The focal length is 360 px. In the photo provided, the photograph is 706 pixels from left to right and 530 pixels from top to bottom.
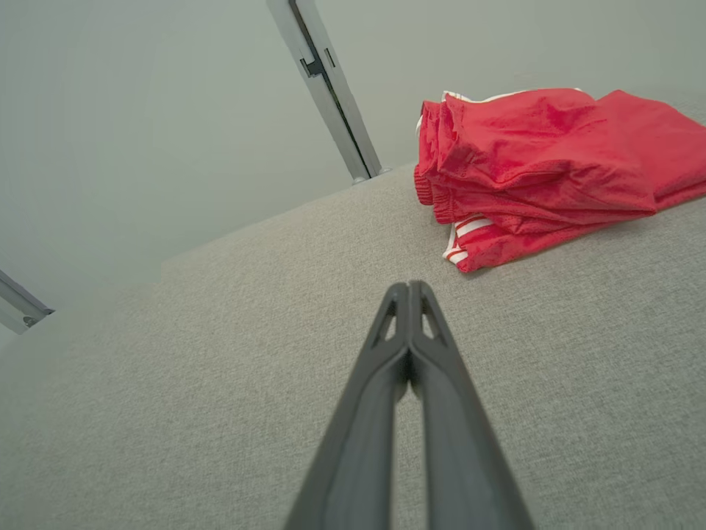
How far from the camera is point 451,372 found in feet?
0.23

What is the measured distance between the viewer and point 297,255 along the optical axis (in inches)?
15.27

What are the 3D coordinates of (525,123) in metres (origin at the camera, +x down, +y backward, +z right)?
(-0.112, -0.272, 0.136)

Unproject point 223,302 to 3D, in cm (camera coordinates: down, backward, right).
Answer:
(3.7, -37.9, -12.7)

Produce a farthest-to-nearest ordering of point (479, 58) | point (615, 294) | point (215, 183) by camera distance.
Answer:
point (215, 183) → point (479, 58) → point (615, 294)

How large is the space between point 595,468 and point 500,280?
12.2 cm

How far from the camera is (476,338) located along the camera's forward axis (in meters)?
0.22

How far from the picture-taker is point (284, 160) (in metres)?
0.85

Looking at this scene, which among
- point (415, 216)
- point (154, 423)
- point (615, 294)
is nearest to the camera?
point (615, 294)

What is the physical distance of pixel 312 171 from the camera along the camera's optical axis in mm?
860

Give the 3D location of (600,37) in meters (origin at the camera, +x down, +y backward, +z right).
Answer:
(-0.459, -0.662, 0.494)

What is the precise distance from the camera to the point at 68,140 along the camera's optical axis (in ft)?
2.74

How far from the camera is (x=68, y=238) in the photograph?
0.98 meters

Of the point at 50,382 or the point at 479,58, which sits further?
the point at 479,58

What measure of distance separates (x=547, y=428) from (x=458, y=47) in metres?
0.74

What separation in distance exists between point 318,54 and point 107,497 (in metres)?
0.74

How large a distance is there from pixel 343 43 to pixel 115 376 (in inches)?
26.01

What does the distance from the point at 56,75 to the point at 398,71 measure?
2.220ft

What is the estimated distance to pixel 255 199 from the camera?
0.91 metres

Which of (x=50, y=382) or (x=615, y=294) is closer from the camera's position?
(x=615, y=294)

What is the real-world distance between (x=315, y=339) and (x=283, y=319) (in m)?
0.05

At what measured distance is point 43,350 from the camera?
505mm
